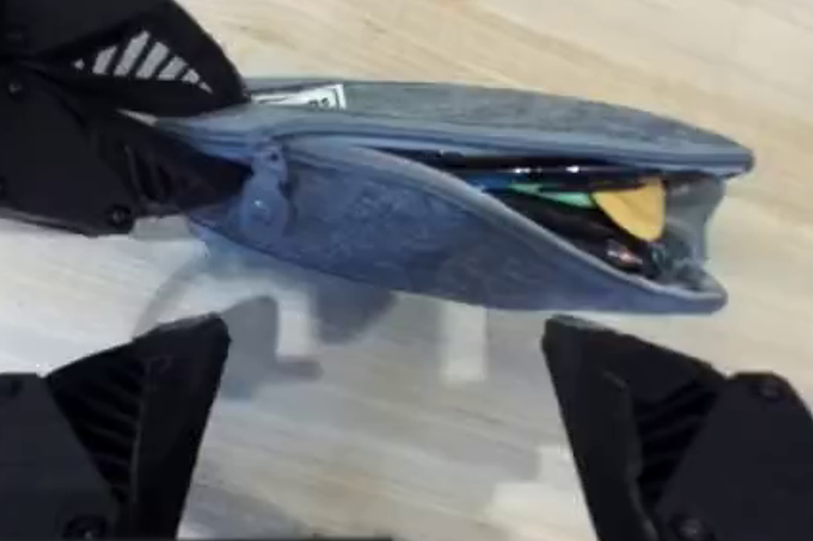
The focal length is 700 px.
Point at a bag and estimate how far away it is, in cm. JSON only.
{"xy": [367, 200], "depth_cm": 24.8}
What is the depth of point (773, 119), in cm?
34.4
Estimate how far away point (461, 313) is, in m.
0.330
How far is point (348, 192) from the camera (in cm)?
24.6
